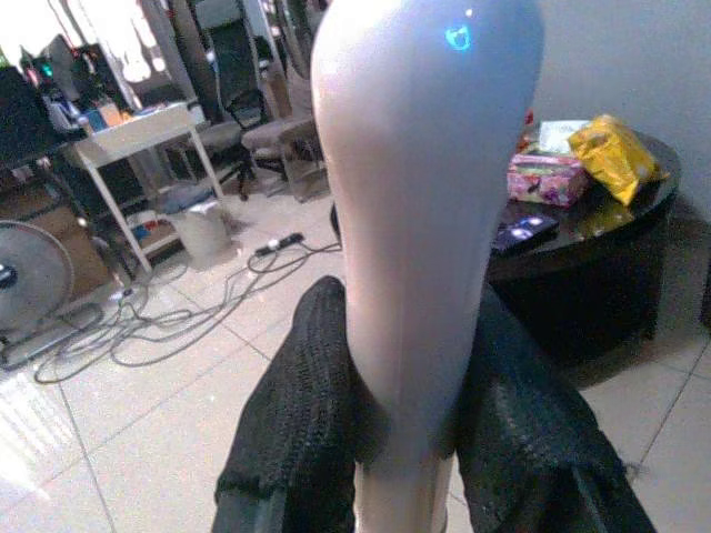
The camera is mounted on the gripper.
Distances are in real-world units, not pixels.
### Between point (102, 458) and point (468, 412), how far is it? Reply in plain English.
Just about 143 centimeters.

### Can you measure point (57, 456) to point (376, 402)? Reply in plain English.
Close to 155 centimeters.

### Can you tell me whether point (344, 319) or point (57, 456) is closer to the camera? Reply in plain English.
Point (344, 319) is the nearer one.

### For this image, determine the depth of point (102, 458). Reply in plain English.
122 centimeters.

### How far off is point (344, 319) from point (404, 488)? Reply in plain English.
I'd say 4 centimeters.

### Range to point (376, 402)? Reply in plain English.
7 centimeters or so.

